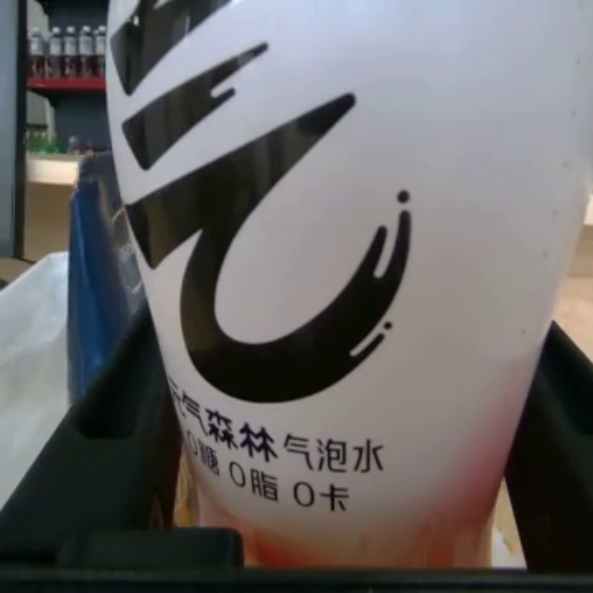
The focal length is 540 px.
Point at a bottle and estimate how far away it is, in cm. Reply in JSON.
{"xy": [345, 247], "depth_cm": 6.0}
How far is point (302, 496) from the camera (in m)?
0.08
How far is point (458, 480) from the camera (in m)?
0.08
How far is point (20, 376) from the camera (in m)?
0.27
